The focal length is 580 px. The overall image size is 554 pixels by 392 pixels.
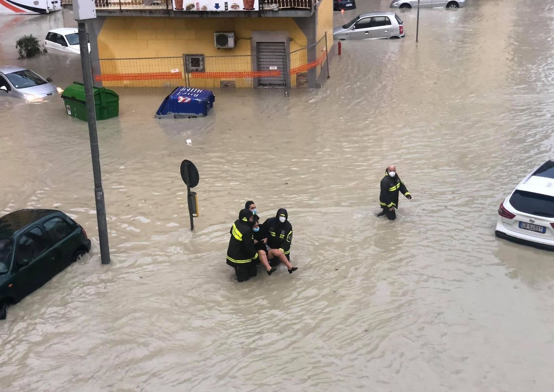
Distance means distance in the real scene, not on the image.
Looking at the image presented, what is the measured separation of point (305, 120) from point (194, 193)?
7383 millimetres

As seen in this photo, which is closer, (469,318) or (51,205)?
(469,318)

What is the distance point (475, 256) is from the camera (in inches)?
409

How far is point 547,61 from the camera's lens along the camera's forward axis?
75.0 ft

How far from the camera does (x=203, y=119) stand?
18125mm

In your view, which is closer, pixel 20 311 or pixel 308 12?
pixel 20 311

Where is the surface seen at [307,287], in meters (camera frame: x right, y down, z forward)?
(0.51, 1.52, 9.71)

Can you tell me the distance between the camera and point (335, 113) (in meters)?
18.3

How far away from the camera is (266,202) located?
1263cm

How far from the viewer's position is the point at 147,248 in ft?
36.3

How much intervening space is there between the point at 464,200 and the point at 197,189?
5918 mm

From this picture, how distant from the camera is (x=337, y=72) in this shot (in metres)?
22.9

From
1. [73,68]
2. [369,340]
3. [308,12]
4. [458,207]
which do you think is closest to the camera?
[369,340]

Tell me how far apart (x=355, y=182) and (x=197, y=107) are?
6.80 m

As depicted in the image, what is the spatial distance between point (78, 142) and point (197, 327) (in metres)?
9.49

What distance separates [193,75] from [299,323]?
1443 centimetres

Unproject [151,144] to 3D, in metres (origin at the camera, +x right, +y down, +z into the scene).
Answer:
(-3.47, -1.42, 16.12)

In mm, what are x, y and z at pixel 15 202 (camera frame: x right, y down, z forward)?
(-5794, 143, 12938)

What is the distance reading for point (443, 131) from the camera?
1644 cm

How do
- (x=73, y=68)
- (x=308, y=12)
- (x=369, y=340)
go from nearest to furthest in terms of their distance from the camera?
(x=369, y=340), (x=308, y=12), (x=73, y=68)

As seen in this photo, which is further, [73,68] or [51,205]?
[73,68]

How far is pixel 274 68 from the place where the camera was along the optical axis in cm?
2094

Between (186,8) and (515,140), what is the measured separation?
441 inches
